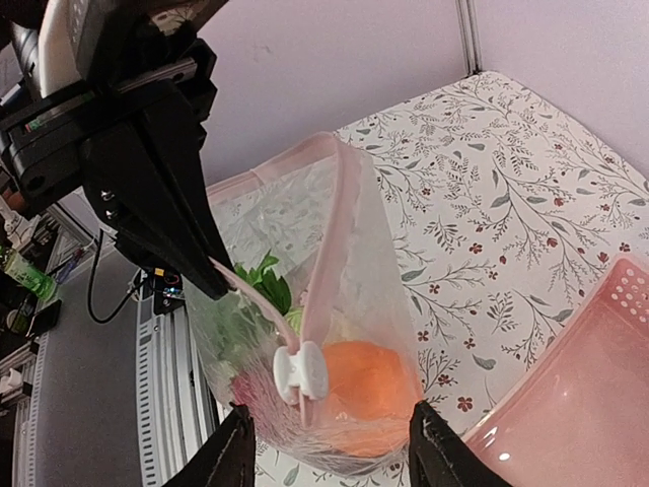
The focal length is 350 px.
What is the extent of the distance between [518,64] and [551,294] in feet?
1.650

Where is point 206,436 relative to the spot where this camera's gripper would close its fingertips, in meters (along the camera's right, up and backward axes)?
(-0.154, -0.197, -0.282)

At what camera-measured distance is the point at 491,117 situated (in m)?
0.566

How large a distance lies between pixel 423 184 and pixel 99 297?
67.7 centimetres

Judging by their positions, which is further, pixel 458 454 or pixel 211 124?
pixel 211 124

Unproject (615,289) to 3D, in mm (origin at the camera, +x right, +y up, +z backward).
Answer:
(315, -52, -283)

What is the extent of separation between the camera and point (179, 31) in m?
0.075

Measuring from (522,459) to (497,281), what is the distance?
8.23 inches

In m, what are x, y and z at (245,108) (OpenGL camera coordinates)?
(-0.162, 0.270, -0.651)

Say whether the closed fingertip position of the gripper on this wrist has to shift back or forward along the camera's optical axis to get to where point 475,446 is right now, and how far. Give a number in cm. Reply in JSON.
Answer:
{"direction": "forward", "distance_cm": 18.4}

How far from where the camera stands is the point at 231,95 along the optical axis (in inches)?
24.56

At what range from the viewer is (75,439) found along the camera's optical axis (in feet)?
1.388

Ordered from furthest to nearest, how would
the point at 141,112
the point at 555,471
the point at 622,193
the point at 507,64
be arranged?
the point at 507,64
the point at 622,193
the point at 555,471
the point at 141,112

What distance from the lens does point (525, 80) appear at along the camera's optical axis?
0.581 meters

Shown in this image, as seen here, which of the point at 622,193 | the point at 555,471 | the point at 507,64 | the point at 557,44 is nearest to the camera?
the point at 555,471

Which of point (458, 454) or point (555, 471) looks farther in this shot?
point (555, 471)

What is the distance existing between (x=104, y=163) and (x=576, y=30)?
638mm

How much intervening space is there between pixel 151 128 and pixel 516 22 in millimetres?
698

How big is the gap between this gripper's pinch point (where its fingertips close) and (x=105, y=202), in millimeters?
126

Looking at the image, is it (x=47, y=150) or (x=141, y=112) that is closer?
(x=47, y=150)

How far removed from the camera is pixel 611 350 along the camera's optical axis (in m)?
0.274

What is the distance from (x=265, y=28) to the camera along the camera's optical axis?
0.555 meters

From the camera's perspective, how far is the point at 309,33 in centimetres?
58.5

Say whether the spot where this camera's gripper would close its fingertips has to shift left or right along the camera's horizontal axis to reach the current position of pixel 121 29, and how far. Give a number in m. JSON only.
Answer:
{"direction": "left", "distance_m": 0.047}

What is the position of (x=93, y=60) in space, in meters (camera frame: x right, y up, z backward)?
(-0.058, 0.045, -0.065)

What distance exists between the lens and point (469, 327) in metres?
0.362

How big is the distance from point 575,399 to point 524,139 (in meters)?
0.419
